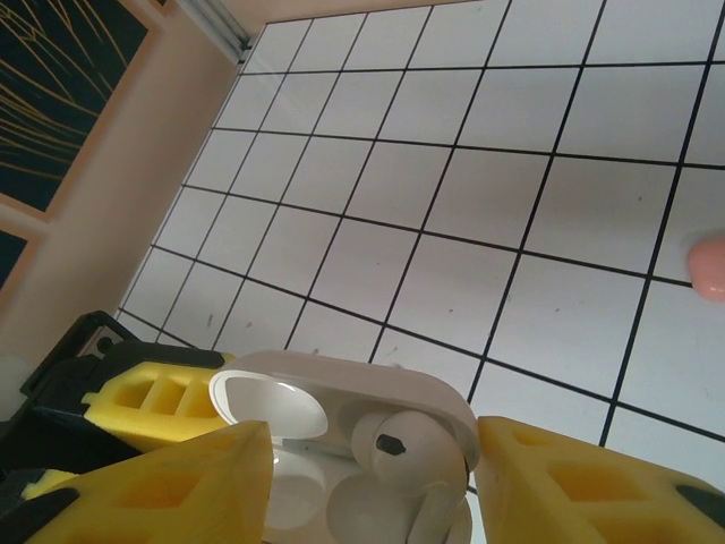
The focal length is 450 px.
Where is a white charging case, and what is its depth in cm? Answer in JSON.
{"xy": [310, 397], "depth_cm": 9.2}
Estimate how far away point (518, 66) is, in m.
0.47
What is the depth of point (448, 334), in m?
0.40
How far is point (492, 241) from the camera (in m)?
0.41
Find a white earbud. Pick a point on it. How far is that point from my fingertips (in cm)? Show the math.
Where the fingertips would meet: at (372, 441), depth: about 9.3 cm
White earbud: at (403, 448), depth: about 7.9 cm
Forward = object depth - fingertip depth = 7.9 - 9.3 = -1.4 cm
Right of the fingertips: about 0.5 cm
Down from the fingertips: about -0.4 cm
Distance = sqrt(forward^2 + right^2 + down^2) = sqrt((-1.4)^2 + 0.5^2 + (-0.4)^2) = 1.5 cm
